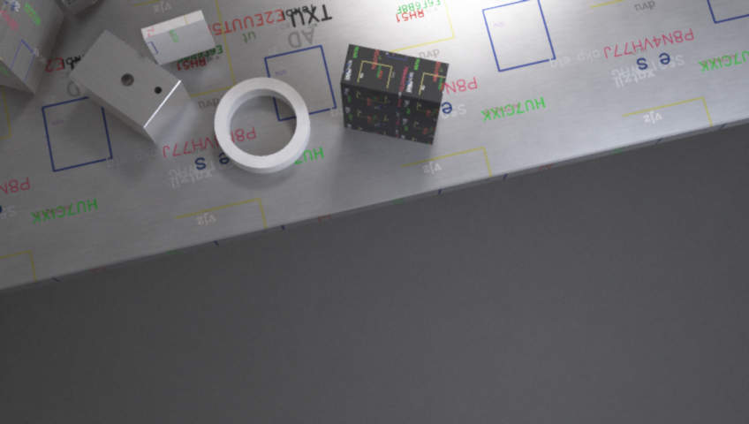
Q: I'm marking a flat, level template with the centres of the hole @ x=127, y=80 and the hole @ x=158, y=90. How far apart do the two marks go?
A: 3cm
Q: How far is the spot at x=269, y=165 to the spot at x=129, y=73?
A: 18cm
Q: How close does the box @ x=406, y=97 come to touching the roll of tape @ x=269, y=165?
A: 4cm
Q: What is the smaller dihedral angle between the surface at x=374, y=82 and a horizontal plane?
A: 0°
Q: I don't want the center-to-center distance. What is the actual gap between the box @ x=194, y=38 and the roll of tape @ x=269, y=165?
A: 6cm
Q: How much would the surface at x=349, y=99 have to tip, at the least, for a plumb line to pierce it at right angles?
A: 90°
